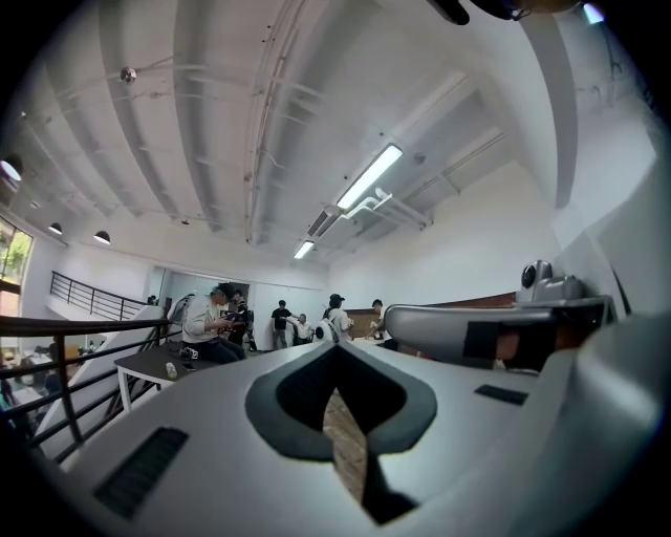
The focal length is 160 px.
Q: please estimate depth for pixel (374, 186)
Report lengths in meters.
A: 2.22
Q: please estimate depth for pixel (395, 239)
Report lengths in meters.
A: 3.00
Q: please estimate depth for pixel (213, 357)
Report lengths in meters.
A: 1.15
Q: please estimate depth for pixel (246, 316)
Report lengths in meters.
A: 2.64
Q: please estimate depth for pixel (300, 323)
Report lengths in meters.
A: 4.04
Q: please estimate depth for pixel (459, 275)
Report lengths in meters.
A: 1.85
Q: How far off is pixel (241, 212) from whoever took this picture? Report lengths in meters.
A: 3.28
